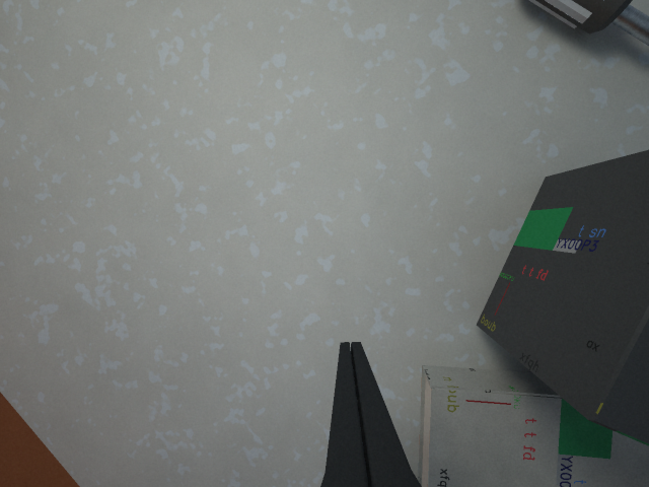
How would you describe where the box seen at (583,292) is, relative to the fingers, on all three gripper axes?
A. left: 8.2 centimetres / up: 1.6 centimetres / forward: 1.2 centimetres
B. right: 8.2 centimetres / up: 1.6 centimetres / forward: 1.2 centimetres
B.
Tell me the distance from the viewpoint to point (420,152).
A. 3.9 centimetres
B. 16.5 centimetres
C. 8.0 centimetres
B.
How far into the scene is point (549,294), counting from the camera?
A. 46.3 centimetres
B. 12.0 centimetres
C. 23.6 centimetres
B.
Forward gap along the tool axis between gripper tips and point (283,430)?
A. 6.4 centimetres
B. 4.5 centimetres
B.
